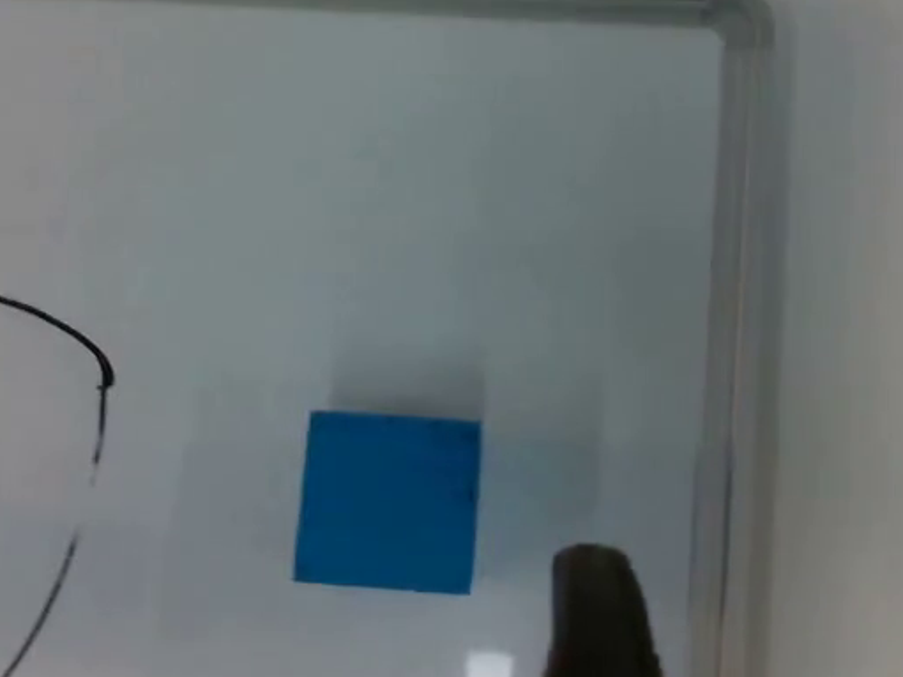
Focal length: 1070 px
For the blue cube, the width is 0.05m.
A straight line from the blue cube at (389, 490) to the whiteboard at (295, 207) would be 0.12m long.
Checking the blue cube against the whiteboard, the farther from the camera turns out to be the whiteboard.
